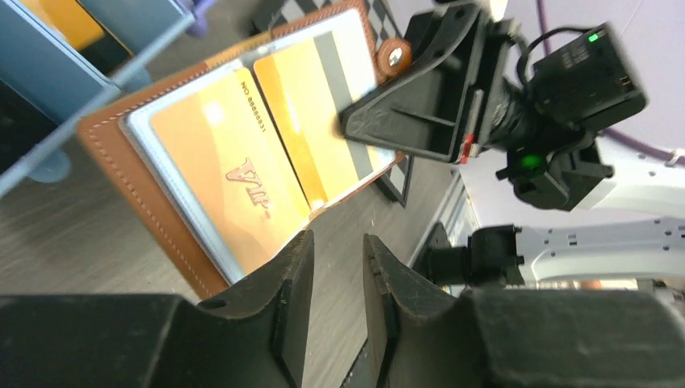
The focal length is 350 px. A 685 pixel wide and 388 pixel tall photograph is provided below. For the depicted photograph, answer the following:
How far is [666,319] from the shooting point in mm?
32

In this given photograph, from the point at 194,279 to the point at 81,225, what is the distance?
120 millimetres

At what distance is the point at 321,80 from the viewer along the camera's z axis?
0.182 meters

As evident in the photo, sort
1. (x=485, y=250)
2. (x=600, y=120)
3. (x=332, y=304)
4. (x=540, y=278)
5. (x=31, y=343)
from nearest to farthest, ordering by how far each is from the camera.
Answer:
(x=31, y=343) → (x=600, y=120) → (x=332, y=304) → (x=540, y=278) → (x=485, y=250)

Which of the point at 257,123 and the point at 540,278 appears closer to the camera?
the point at 257,123

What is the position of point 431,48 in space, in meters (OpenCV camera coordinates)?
(0.057, -0.093, 0.220)

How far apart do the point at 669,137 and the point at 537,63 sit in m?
0.534

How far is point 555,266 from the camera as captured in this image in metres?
0.444

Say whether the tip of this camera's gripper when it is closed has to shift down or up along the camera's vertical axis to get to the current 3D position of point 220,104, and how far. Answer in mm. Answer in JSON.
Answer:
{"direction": "up", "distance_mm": 56}

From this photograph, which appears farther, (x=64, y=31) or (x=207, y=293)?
(x=64, y=31)

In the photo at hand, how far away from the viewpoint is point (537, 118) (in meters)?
0.290

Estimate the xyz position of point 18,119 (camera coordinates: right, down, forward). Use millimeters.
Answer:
(-171, -40, 183)

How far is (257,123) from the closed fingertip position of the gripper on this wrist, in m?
0.064

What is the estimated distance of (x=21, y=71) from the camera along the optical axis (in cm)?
17.4

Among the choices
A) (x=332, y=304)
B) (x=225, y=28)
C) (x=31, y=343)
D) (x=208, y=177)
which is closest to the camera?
(x=31, y=343)

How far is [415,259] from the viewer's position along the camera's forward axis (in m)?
0.554

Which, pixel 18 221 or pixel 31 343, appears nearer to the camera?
pixel 31 343

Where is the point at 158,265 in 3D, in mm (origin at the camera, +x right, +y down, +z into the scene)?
(-130, 50, 245)

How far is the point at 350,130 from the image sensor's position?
19.3 centimetres

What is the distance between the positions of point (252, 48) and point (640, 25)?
682 millimetres

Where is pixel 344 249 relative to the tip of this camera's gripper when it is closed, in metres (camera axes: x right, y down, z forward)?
(0.006, 0.046, 0.266)

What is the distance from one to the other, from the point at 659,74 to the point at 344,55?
0.656 m

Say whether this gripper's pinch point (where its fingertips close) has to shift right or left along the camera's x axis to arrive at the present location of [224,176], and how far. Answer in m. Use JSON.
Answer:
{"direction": "left", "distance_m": 0.048}

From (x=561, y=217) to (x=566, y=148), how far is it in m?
0.553

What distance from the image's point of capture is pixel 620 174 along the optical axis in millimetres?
304

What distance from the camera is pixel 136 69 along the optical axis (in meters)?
0.181

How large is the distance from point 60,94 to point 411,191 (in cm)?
49.0
